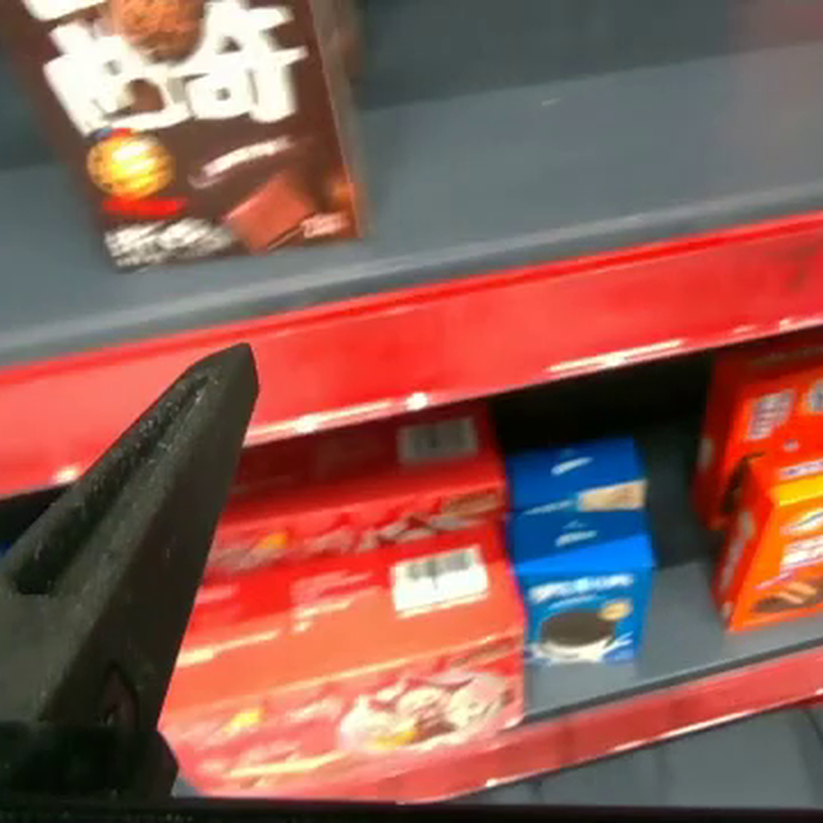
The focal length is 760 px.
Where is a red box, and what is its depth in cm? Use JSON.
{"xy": [353, 652], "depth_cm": 43.3}
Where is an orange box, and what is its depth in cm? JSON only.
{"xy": [803, 538], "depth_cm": 49.6}
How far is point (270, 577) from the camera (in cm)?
46.9
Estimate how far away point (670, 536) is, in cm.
63.6
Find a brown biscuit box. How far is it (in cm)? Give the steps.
Pixel: (190, 90)
Opposite edges: (50, 135), (348, 105)
Apparent size = sqrt((348 - 50)**2 + (135 - 105)**2) = 300 px
Physical size ~ 8.7 cm
Distance from the camera = focal length * physical size / apparent size = 760 * 8.7 / 300 = 22.0 cm
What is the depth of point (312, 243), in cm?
26.1
